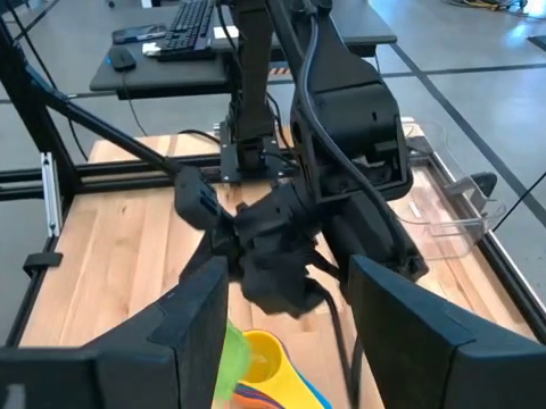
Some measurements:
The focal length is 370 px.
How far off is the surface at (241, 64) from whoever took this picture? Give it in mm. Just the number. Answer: 525
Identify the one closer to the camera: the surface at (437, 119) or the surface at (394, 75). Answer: surface at (437, 119)
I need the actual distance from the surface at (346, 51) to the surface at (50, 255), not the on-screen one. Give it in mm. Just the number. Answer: 576
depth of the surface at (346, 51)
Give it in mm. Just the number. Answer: 294
